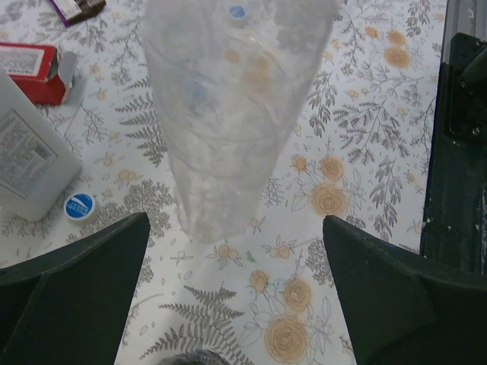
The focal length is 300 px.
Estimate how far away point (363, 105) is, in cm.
38.7
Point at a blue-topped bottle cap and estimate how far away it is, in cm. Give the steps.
Location: (80, 205)
Endpoints: (64, 207), (97, 207)
Size in pixels = 97 - 64 = 33 px
Physical size ~ 3.0 cm
Depth = focal length * physical size / size in pixels = 300 * 3.0 / 33 = 27.3 cm
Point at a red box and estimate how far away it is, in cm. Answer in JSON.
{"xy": [42, 74], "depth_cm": 30.7}
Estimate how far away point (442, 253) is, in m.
0.324
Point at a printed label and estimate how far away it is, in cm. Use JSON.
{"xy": [27, 157], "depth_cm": 23.6}
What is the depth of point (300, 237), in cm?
31.0
